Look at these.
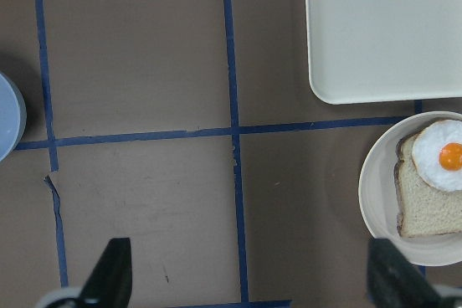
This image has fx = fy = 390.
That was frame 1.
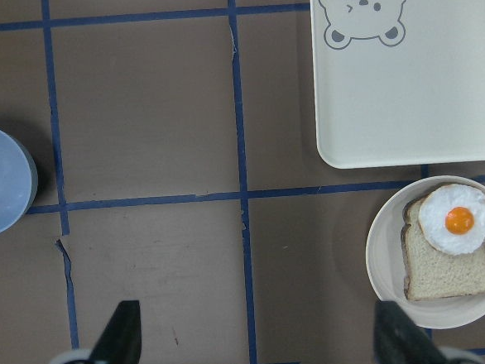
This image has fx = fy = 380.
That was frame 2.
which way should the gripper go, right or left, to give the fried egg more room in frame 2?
left
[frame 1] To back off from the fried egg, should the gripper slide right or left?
left
